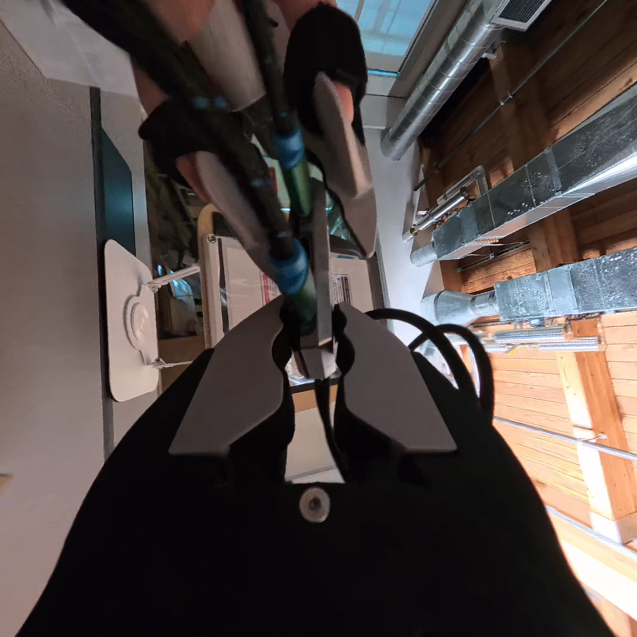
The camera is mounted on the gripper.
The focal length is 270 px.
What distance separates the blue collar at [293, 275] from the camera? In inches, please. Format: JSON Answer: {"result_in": 3.6}
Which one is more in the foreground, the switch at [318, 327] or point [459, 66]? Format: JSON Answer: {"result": "switch at [318, 327]"}
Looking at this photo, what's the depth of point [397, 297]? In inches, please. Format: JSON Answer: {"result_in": 120.2}
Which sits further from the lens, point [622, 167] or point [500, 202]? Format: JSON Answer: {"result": "point [500, 202]"}
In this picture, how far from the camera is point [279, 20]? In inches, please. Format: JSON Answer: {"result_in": 5.1}
